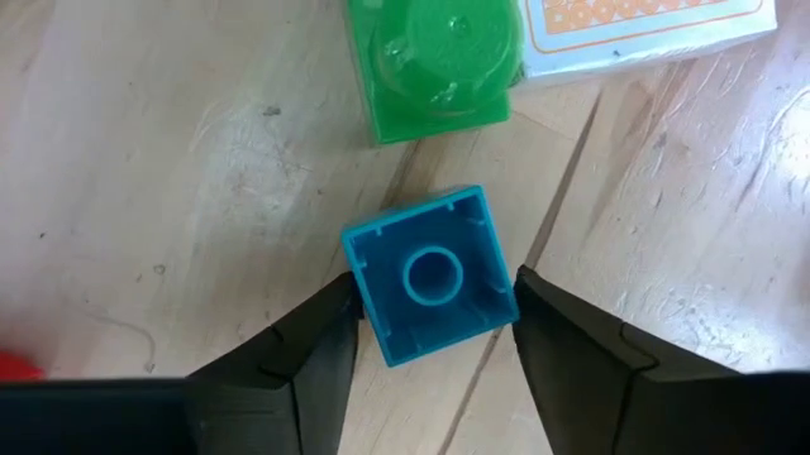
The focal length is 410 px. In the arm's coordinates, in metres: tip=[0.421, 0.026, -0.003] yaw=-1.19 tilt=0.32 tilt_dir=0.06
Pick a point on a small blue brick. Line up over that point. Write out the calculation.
Small blue brick: pixel (430, 274)
Spot straight below the gripper: (442, 292)
Offset right in the picture ≈ -0.004 m
Offset up in the picture ≈ 0.006 m
Picture right, in the arm's axes = (cos(yaw), sin(yaw)) = (cos(-1.19), sin(-1.19)) = (0.372, -0.928)
Picture up, in the arm's axes = (-sin(yaw), cos(yaw)) = (0.928, 0.372)
Move = offset right × picture right + offset up × picture up = -0.004 × (0.372, -0.928) + 0.006 × (0.928, 0.372) = (0.004, 0.006) m
Target = tip + move = (0.421, 0.026) + (0.004, 0.006) = (0.425, 0.032) m
Distance to move = √(0.004² + 0.006²) = 0.007 m
Lined up to begin with (within 0.02 m)? 0.007 < 0.02, so yes
